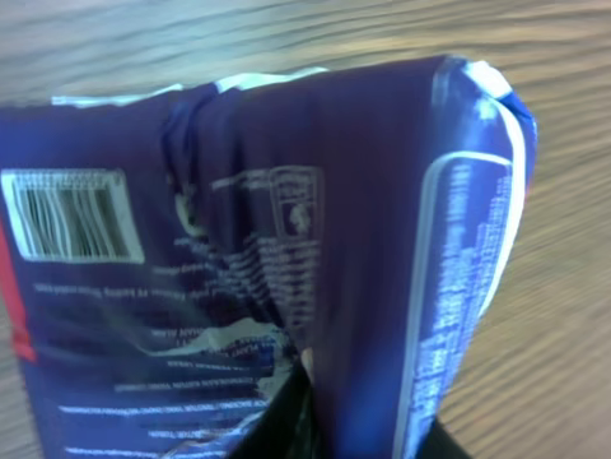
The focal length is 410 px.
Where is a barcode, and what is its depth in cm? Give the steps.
Pixel: (66, 204)
Endpoints: (9, 216), (131, 216)
Apparent size = 131 − 9 = 122 px
True size ≈ 3.7 cm
Depth = focal length × true size / apparent size = 410 × 3.7 / 122 = 12.4 cm
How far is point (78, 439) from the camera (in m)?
0.142
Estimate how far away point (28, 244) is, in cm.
12.4
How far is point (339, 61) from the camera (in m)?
0.158
